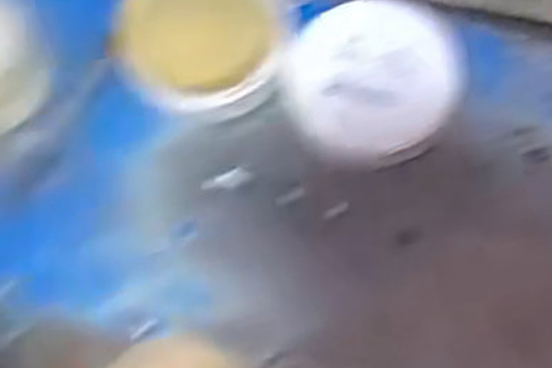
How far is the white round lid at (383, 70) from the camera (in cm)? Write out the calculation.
Opposite edges: (279, 80), (465, 80)
Actual span ~ 11.3 cm
Apparent span = 465 - 279 = 186 px
Focal length ~ 1060 px
Depth = focal length * actual span / apparent span = 1060 * 11.3 / 186 = 64.4 cm
